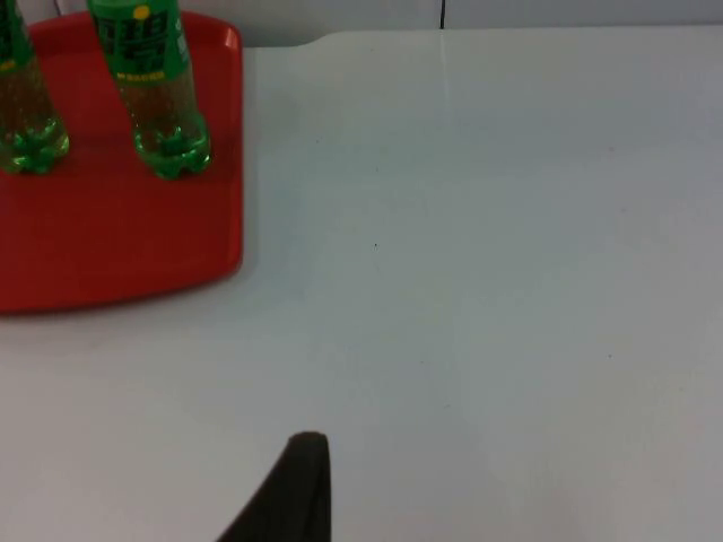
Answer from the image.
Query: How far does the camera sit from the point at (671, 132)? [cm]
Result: 60.9 centimeters.
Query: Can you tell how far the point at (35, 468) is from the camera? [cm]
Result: 41.6 centimeters or so.
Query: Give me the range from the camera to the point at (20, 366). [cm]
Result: I'd say 46.3 centimeters.
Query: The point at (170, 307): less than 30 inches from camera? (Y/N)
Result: Y
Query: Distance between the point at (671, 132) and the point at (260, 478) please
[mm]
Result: Estimated: 461 millimeters.
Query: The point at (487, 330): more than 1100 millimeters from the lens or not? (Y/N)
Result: N
